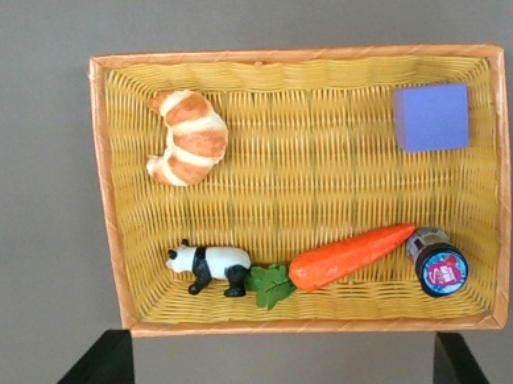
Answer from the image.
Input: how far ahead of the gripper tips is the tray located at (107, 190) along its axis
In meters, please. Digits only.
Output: 0.336
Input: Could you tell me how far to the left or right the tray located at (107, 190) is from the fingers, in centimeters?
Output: left: 19.3
